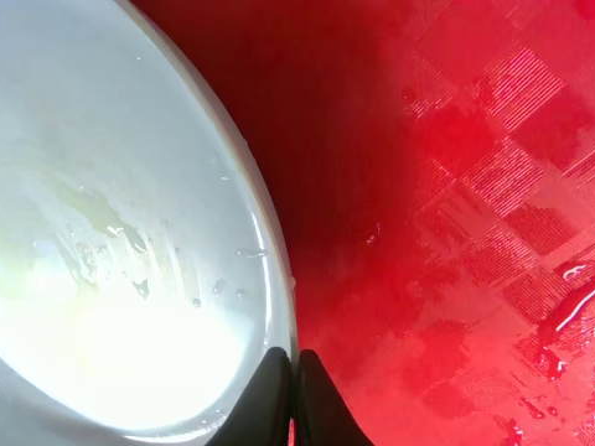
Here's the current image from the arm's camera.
Operator: Estimate the camera's range to the spot at (x=574, y=37).
Robot: 71 millimeters
Operator: what depth is the spot at (x=55, y=351) at
Robot: 153 millimeters
Operator: Which of the spot at (x=471, y=117) and the spot at (x=91, y=423) is at the front, depth-wise?
Robot: The spot at (x=471, y=117)
Operator: The spot at (x=190, y=332) farther than the spot at (x=314, y=65) by?
Robot: 39 millimeters
Operator: In this picture, how far from the camera is the spot at (x=471, y=148)?
Robot: 84 millimeters
